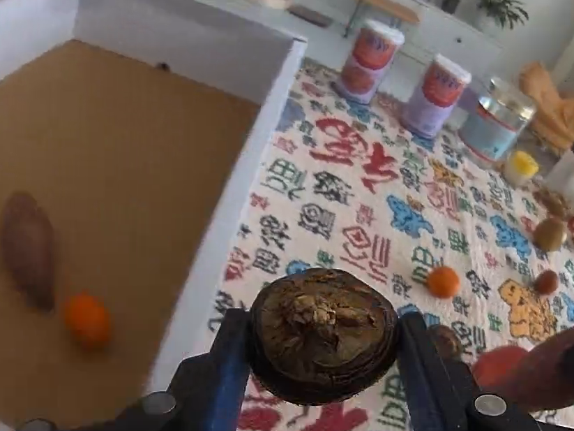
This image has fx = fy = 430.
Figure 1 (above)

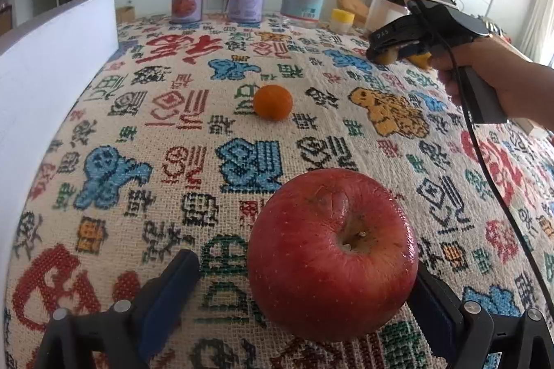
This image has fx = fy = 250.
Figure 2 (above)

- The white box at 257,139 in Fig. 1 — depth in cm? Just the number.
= 28.5
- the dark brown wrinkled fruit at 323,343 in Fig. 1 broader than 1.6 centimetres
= yep
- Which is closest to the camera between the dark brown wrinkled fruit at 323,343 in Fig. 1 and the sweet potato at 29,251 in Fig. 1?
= dark brown wrinkled fruit
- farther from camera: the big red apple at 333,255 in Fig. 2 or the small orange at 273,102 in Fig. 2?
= small orange
